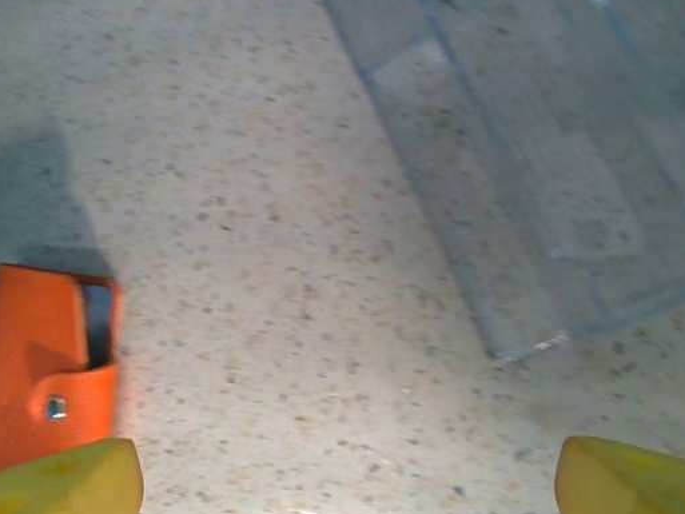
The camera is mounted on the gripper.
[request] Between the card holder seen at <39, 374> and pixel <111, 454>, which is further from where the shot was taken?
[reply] The card holder seen at <39, 374>
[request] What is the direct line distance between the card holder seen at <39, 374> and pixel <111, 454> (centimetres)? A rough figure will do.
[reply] Around 15 cm
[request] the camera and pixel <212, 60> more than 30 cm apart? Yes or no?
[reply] No
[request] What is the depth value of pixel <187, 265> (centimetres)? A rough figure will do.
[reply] Around 20 cm
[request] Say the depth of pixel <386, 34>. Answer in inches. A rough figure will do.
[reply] Around 7 in
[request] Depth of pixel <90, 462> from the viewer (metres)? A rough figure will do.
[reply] Around 0.08 m
